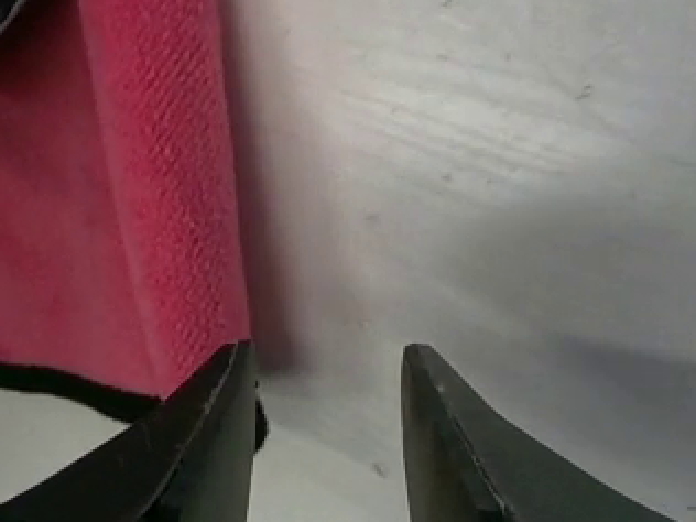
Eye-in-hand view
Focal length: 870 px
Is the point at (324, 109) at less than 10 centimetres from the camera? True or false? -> false
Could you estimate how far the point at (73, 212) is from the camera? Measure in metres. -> It's 0.205 metres away.
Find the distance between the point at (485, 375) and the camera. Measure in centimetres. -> It's about 17.6 centimetres away.
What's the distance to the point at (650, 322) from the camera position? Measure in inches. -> 6.0 inches or so.
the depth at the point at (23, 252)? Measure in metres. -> I'd say 0.220 metres.
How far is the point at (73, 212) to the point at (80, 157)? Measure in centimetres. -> About 1.5 centimetres, straight-line.
